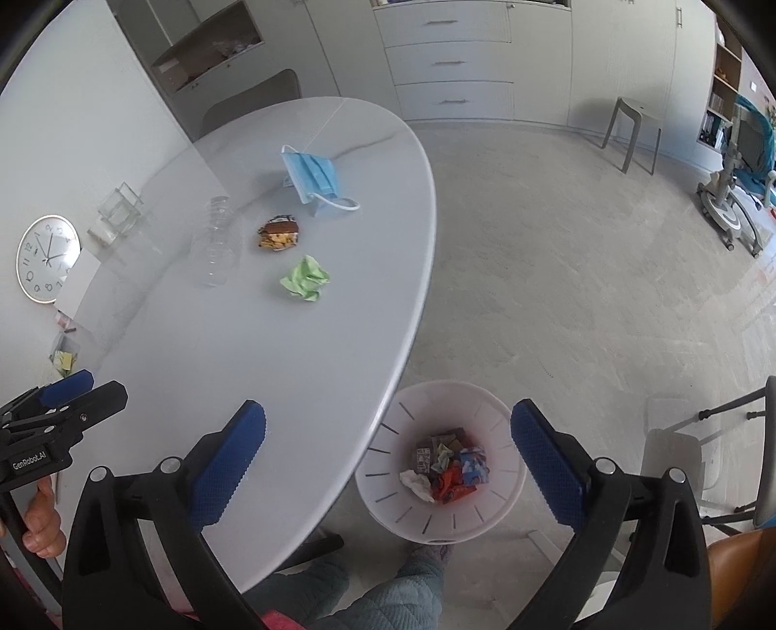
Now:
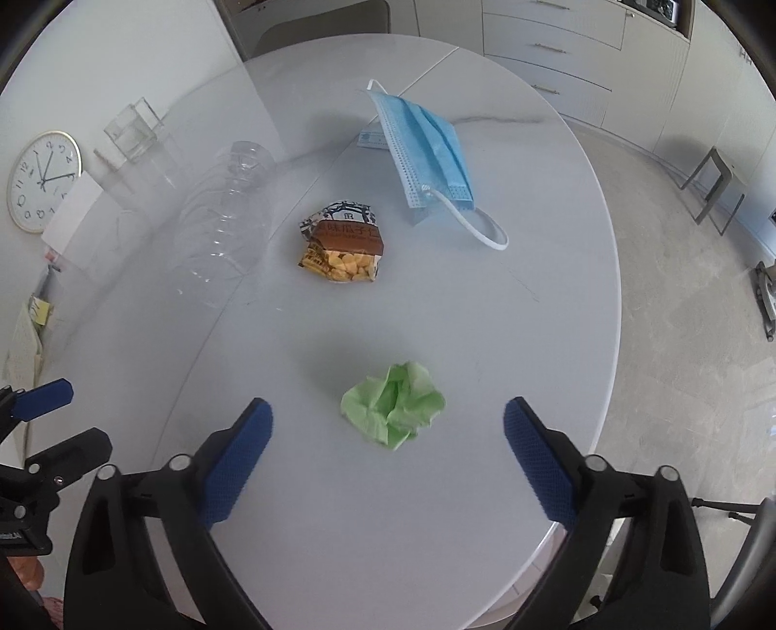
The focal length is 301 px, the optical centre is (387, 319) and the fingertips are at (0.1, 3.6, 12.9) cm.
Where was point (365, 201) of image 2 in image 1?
[288, 213]
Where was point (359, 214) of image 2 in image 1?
[285, 218]
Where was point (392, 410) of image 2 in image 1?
[303, 280]
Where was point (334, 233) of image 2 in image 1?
[273, 226]
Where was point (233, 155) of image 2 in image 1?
[212, 206]
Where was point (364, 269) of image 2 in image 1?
[290, 240]
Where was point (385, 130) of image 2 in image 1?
[290, 173]
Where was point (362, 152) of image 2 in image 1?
[286, 189]
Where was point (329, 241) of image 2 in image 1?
[271, 230]
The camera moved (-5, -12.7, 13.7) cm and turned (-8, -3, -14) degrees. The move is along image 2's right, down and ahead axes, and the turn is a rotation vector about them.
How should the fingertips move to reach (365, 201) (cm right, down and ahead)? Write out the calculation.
In image 1: (288, 213)
Lens distortion: too large to triangulate
Depth ≈ 20.5 cm
Right of the camera ≈ -1.6 cm
Down from the camera ≈ -8.6 cm
Offset = (right, down, depth) − fingertips = (-1.6, -8.6, 20.5) − (0.1, 3.6, 12.9) = (-1.7, -12.2, 7.6) cm
Between the fingers? no
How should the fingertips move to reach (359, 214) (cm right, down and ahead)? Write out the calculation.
In image 1: (285, 218)
Lens distortion: too large to triangulate
Depth ≈ 18.4 cm
Right of the camera ≈ -1.8 cm
Down from the camera ≈ -6.8 cm
Offset = (right, down, depth) − fingertips = (-1.8, -6.8, 18.4) − (0.1, 3.6, 12.9) = (-1.9, -10.4, 5.5) cm
Between the fingers? no
